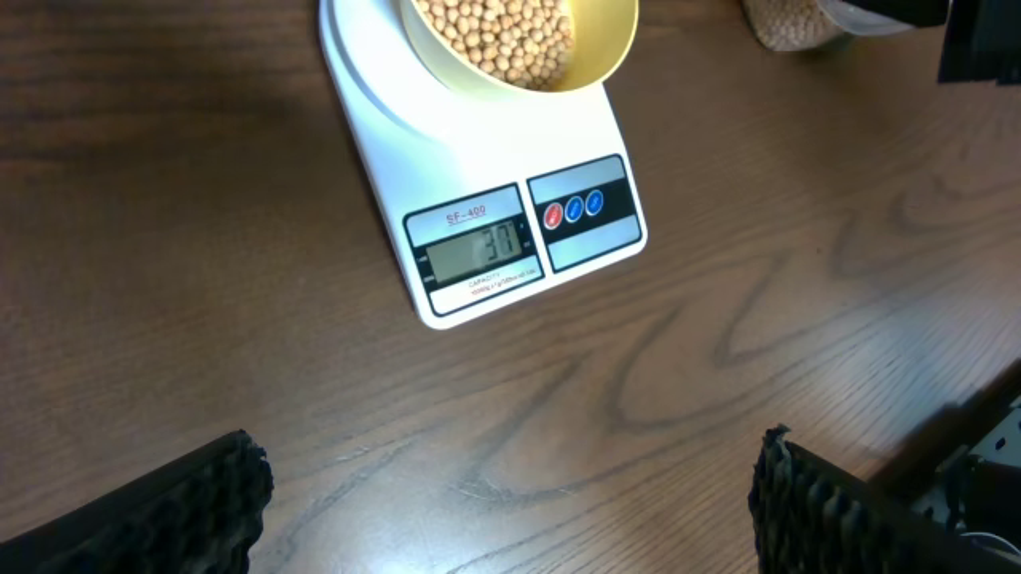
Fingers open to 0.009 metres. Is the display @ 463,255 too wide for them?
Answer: Yes
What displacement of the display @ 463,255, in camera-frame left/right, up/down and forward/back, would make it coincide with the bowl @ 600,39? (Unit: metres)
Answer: 0.071 right, 0.112 up and 0.007 back
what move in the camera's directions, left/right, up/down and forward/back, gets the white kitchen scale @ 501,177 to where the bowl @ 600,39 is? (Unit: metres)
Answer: 0.051 right, 0.069 up and 0.016 back
